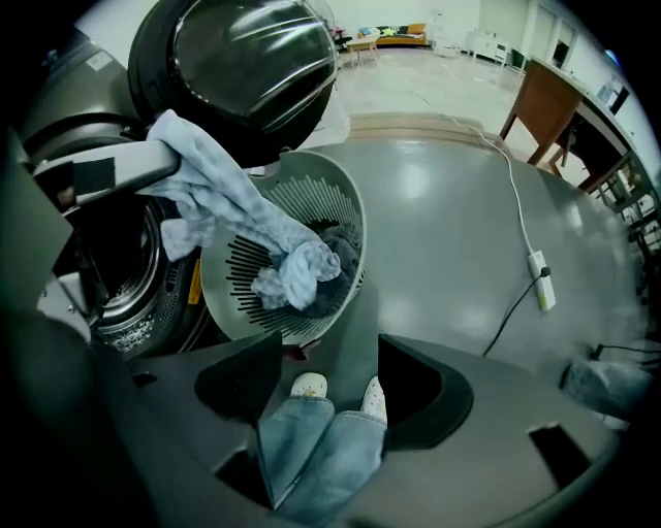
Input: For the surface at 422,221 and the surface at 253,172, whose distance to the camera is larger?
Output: The surface at 422,221
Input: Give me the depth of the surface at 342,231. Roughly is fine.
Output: 40 centimetres
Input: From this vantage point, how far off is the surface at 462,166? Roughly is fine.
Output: 43 centimetres
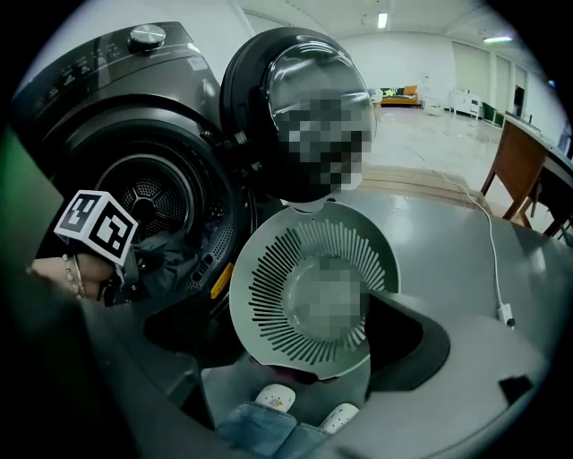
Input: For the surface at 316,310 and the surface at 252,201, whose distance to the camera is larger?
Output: The surface at 316,310
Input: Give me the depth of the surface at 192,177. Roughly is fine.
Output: 54 centimetres
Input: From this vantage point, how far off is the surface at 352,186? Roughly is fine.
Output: 80 centimetres
